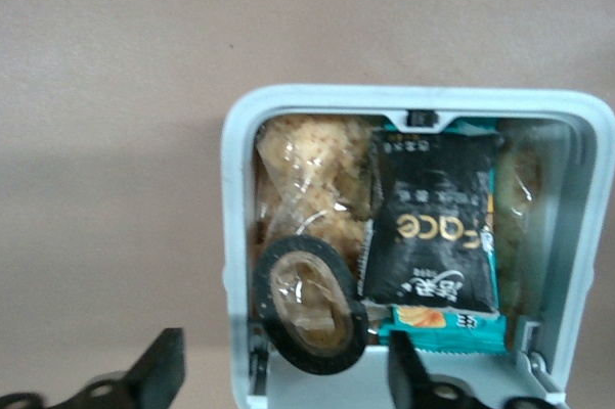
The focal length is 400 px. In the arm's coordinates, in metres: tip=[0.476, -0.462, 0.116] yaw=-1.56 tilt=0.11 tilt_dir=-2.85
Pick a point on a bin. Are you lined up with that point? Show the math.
Bin: pixel (236, 165)
Where the gripper would land: (285, 357)
Error right in the image ≈ -0.015 m
Error up in the image ≈ 0.081 m
Image right, in the arm's axes = (cos(yaw), sin(yaw)) = (cos(-1.56), sin(-1.56)) = (0.011, -1.000)
Image up, in the arm's axes = (-sin(yaw), cos(yaw)) = (1.000, 0.011)
Move = error right × image right + error up × image up = -0.015 × (0.011, -1.000) + 0.081 × (1.000, 0.011) = (0.081, 0.016) m
Target = tip + move = (0.476, -0.462) + (0.081, 0.016) = (0.557, -0.446) m
Distance to move = √(0.081² + 0.016²) = 0.083 m
Lined up (within 0.02 m)? 0.083 ≥ 0.02, so no
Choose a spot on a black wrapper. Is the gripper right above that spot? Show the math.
Black wrapper: pixel (430, 230)
Where the gripper would land: (285, 357)
Error right in the image ≈ 0.060 m
Error up in the image ≈ 0.052 m
Image right, in the arm's axes = (cos(yaw), sin(yaw)) = (cos(-1.56), sin(-1.56)) = (0.011, -1.000)
Image up, in the arm's axes = (-sin(yaw), cos(yaw)) = (1.000, 0.011)
Move = error right × image right + error up × image up = 0.060 × (0.011, -1.000) + 0.052 × (1.000, 0.011) = (0.053, -0.059) m
Target = tip + move = (0.476, -0.462) + (0.053, -0.059) = (0.529, -0.521) m
Distance to move = √(0.053² + (-0.059)²) = 0.079 m
Lined up (within 0.02 m)? 0.079 ≥ 0.02, so no
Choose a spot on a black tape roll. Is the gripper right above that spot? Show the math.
Black tape roll: pixel (312, 309)
Where the gripper would land: (285, 357)
Error right in the image ≈ 0.012 m
Error up in the image ≈ 0.019 m
Image right, in the arm's axes = (cos(yaw), sin(yaw)) = (cos(-1.56), sin(-1.56)) = (0.011, -1.000)
Image up, in the arm's axes = (-sin(yaw), cos(yaw)) = (1.000, 0.011)
Move = error right × image right + error up × image up = 0.012 × (0.011, -1.000) + 0.019 × (1.000, 0.011) = (0.019, -0.012) m
Target = tip + move = (0.476, -0.462) + (0.019, -0.012) = (0.495, -0.474) m
Distance to move = √(0.019² + (-0.012)²) = 0.022 m
Lined up (within 0.02 m)? 0.022 ≥ 0.02, so no
